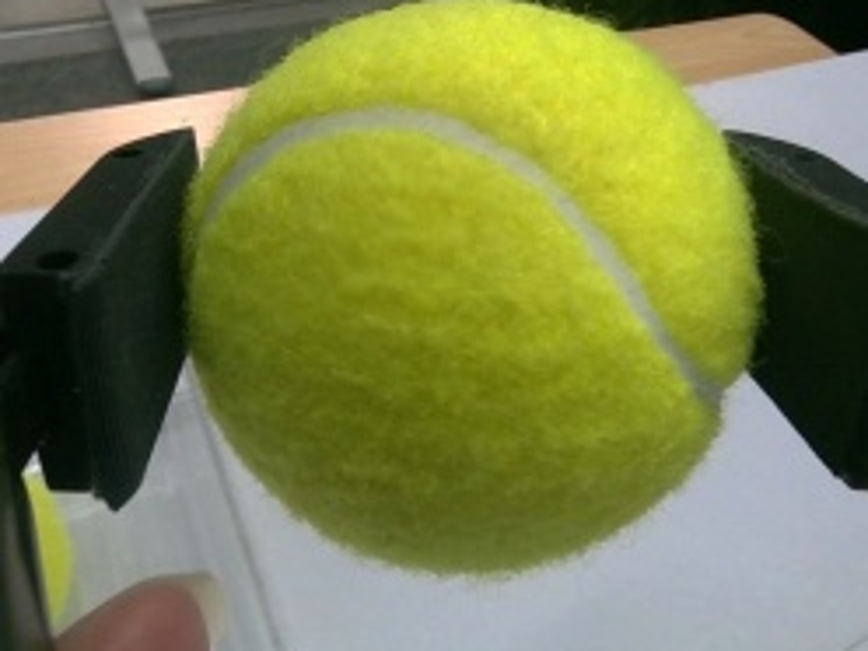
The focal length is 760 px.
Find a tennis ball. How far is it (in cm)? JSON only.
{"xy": [460, 274], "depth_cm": 7.6}
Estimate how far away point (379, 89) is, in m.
0.081
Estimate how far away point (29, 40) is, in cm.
159.7
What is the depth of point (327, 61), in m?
0.086
